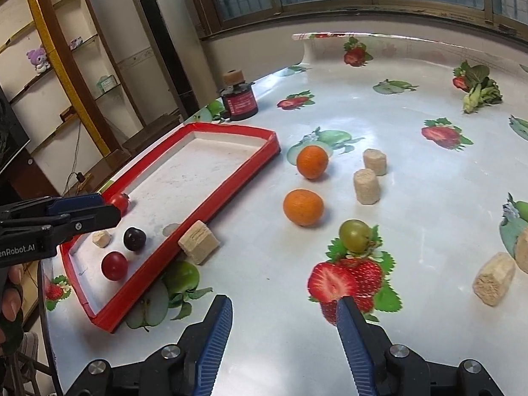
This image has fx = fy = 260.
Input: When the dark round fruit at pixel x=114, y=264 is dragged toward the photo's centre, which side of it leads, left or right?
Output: Right.
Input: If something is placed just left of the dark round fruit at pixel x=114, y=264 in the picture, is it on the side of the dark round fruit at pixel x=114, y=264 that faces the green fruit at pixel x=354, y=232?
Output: No.
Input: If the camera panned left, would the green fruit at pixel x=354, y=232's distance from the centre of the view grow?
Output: Yes.
